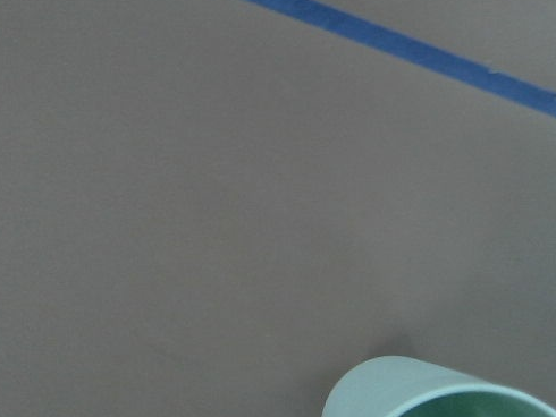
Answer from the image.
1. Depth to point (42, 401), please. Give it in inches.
approximately 8.6 inches
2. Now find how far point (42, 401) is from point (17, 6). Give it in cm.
approximately 16.1 centimetres
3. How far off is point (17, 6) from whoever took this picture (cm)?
approximately 21.4 centimetres
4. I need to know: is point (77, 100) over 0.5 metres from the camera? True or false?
false
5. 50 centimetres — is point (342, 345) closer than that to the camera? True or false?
true
